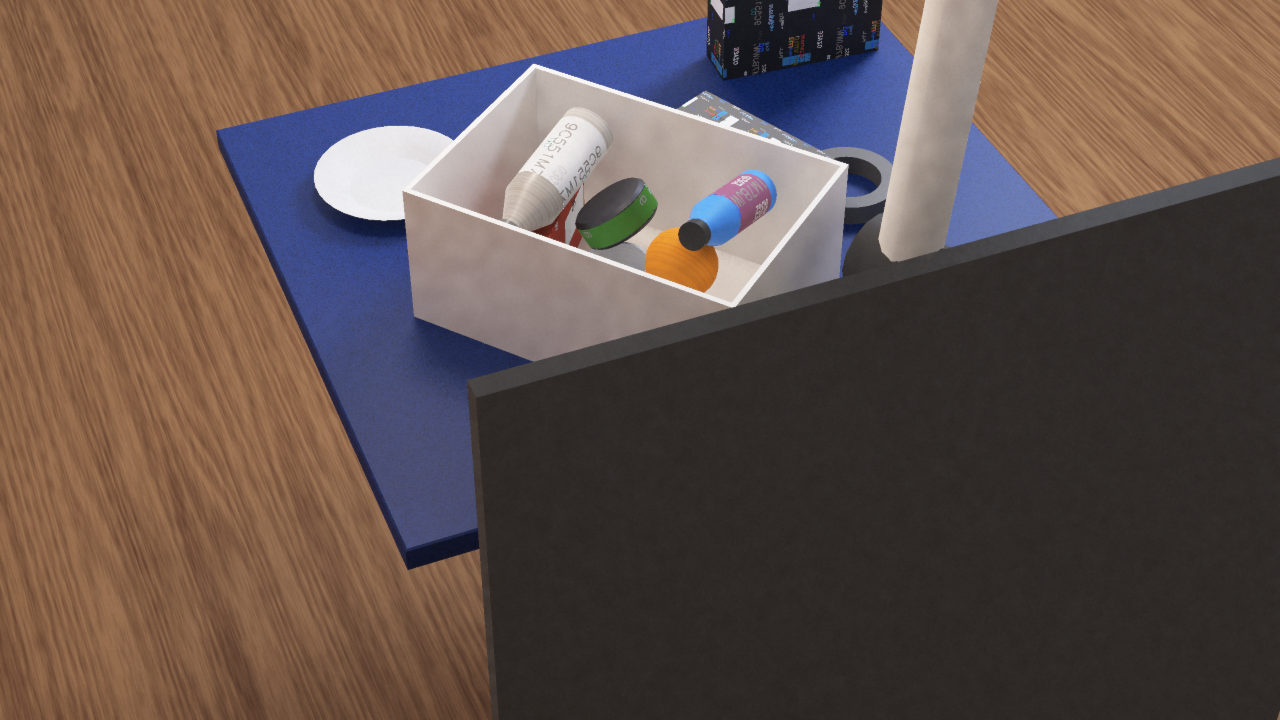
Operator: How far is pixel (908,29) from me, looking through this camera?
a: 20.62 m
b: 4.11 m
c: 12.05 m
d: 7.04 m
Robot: b
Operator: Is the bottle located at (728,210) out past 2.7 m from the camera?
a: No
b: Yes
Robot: a
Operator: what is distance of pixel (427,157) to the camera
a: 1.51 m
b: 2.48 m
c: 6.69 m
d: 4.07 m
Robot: b
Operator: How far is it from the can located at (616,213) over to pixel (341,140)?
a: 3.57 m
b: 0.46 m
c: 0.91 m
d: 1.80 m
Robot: b
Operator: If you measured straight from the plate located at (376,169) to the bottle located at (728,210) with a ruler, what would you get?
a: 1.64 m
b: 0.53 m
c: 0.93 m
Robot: b
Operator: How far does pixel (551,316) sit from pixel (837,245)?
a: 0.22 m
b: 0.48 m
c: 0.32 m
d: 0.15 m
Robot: c
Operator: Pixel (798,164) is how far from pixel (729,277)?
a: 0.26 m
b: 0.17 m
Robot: b
